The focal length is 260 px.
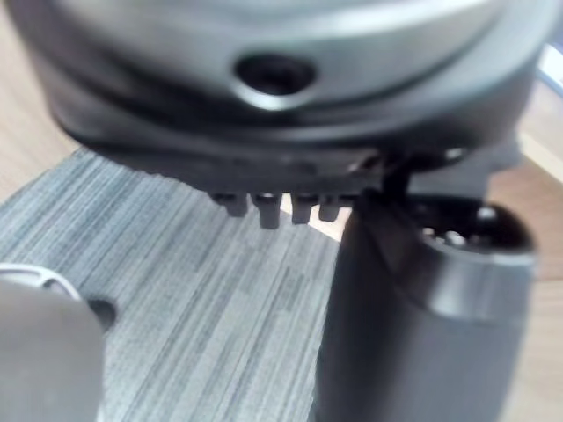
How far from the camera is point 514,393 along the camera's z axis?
439mm

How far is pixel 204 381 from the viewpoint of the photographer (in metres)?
0.49

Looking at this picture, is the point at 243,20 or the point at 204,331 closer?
the point at 243,20

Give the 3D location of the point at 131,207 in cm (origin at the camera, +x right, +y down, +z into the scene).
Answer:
(-32.3, -4.2, 51.9)

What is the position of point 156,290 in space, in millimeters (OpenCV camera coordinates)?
(-264, 118, 501)

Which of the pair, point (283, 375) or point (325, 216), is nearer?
point (325, 216)

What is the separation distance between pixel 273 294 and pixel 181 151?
0.54 meters

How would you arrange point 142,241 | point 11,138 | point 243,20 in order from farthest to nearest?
1. point 142,241
2. point 11,138
3. point 243,20

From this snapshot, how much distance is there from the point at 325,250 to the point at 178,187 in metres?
0.37

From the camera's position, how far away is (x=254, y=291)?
563 mm

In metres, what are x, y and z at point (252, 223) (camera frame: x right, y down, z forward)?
(-0.097, -0.011, 0.598)

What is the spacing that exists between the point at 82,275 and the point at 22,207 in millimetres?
162

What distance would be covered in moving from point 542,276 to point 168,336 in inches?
26.89

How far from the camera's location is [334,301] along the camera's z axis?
0.222 feet

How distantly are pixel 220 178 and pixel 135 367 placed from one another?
53.9cm

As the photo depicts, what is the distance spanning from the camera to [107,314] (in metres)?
0.47

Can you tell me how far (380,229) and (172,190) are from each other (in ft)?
1.89

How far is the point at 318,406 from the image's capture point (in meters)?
0.08

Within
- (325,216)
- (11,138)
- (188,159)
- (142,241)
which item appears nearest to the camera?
(188,159)

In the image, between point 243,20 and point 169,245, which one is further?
point 169,245

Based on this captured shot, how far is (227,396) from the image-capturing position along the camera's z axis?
502mm

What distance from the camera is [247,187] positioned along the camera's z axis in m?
0.08

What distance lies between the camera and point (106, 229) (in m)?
0.49
